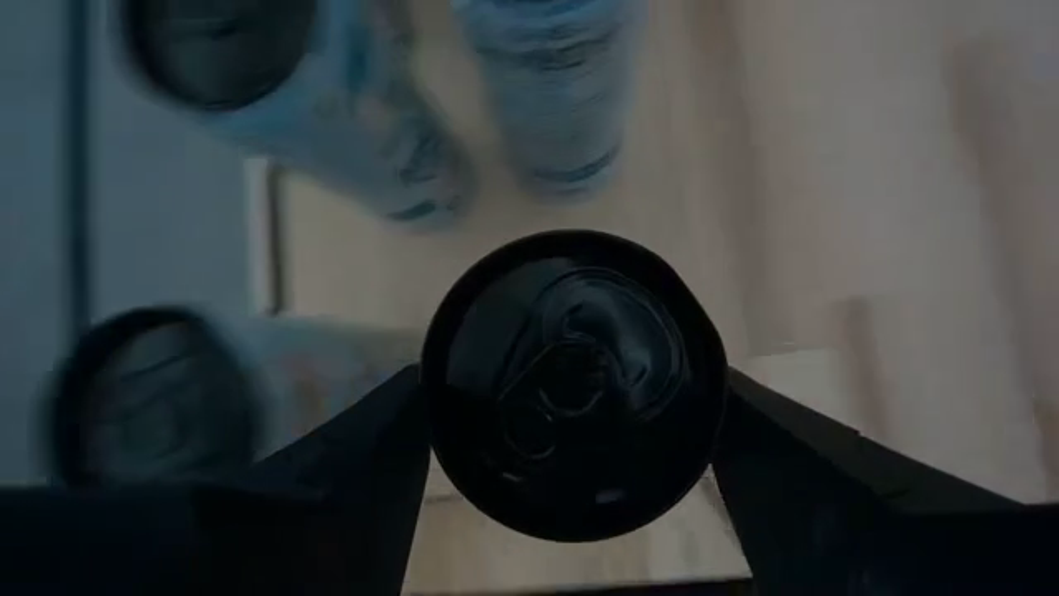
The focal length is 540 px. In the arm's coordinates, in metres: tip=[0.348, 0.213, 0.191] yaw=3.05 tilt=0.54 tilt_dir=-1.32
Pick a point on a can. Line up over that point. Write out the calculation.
Can: pixel (282, 68)
Spot straight below the gripper: (582, 396)
Error right in the picture ≈ -0.073 m
Error up in the picture ≈ 0.081 m
Picture right, in the arm's axes = (cos(yaw), sin(yaw)) = (cos(3.05), sin(3.05)) = (-0.996, 0.091)
Picture up, in the arm's axes = (-sin(yaw), cos(yaw)) = (-0.091, -0.996)
Move = error right × picture right + error up × picture up = -0.073 × (-0.996, 0.091) + 0.081 × (-0.091, -0.996) = (0.065, -0.087) m
New position = tip + move = (0.348, 0.213) + (0.065, -0.087) = (0.413, 0.126) m
Length of the move = √(0.065² + (-0.087)²) = 0.109 m
Lined up before the move (within 0.02 m)? 0.109 ≥ 0.02, so no
